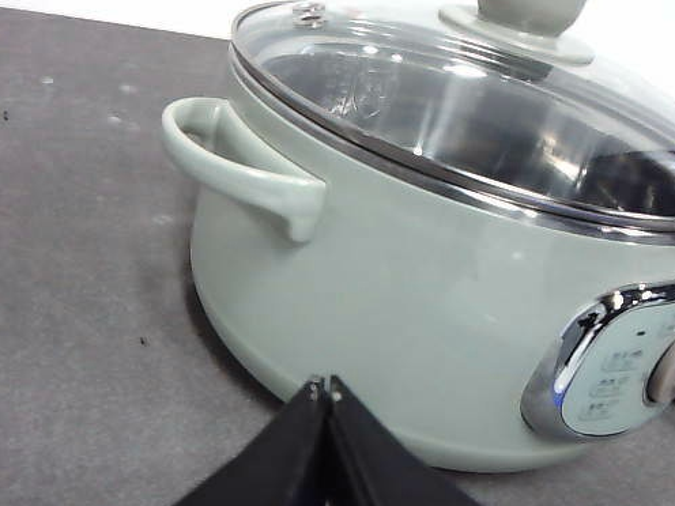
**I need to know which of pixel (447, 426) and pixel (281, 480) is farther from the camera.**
pixel (447, 426)

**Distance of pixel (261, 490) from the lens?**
~0.083 meters

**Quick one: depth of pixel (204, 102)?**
~0.257 meters

